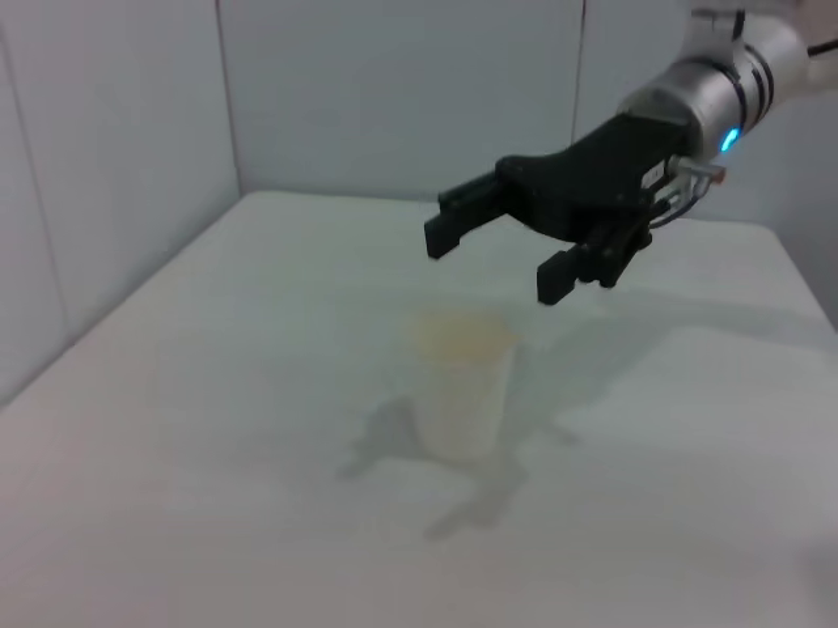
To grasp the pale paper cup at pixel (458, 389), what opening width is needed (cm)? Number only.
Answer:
5.5
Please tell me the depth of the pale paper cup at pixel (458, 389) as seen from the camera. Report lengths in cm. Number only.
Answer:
46.1
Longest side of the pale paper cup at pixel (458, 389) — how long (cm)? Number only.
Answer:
9.6
